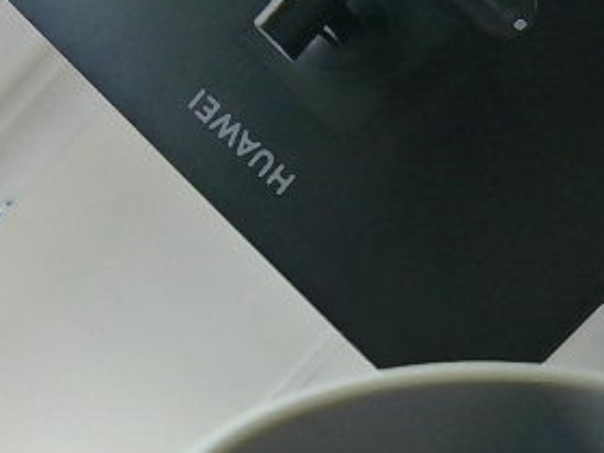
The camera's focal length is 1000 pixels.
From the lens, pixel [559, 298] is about 65 centimeters away.
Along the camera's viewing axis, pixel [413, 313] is 67 centimeters out.
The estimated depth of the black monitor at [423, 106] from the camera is 71 centimeters.
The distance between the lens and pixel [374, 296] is 68 centimeters.
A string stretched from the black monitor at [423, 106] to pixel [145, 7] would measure 24 centimeters.
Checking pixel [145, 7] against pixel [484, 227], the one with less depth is pixel [484, 227].
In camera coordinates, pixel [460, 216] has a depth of 68 centimeters.
